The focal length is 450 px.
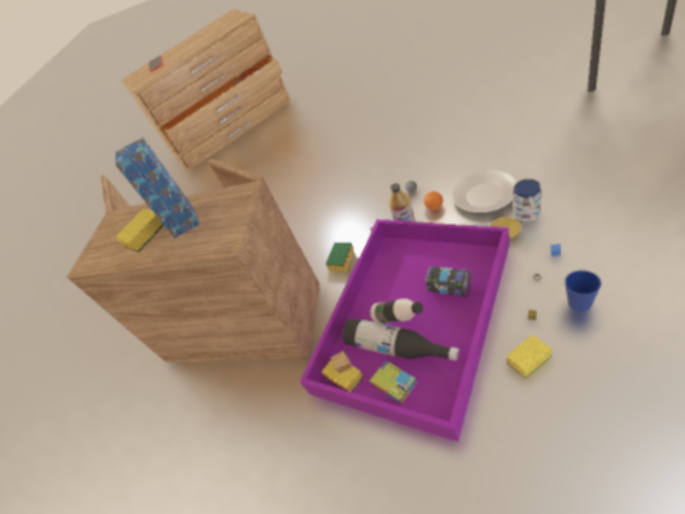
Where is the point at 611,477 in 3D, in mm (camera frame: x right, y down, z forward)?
(521, 432, 925)

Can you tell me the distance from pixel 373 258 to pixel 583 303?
0.593 metres

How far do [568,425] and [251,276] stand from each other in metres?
0.763

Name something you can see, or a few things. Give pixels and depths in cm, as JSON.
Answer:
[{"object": "bottle", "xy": [393, 341], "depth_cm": 117.4}, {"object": "box", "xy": [157, 187], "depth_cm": 99.5}, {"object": "sponge", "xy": [529, 356], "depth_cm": 109.2}]

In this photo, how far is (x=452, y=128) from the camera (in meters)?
1.813

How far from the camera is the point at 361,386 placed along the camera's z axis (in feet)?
3.918

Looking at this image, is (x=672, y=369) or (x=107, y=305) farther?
(x=107, y=305)

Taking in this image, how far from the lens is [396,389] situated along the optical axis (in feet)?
3.714

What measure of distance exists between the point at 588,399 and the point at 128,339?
4.666 ft

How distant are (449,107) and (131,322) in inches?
57.99

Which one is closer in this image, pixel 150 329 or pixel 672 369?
pixel 672 369

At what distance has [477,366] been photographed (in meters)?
1.142

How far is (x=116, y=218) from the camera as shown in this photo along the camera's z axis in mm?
1248

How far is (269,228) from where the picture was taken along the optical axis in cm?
115.6

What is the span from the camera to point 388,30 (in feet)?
8.468

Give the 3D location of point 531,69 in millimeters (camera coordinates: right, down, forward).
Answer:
(752, -753, 1912)

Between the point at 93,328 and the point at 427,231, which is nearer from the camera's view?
the point at 427,231

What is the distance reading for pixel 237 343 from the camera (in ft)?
4.235
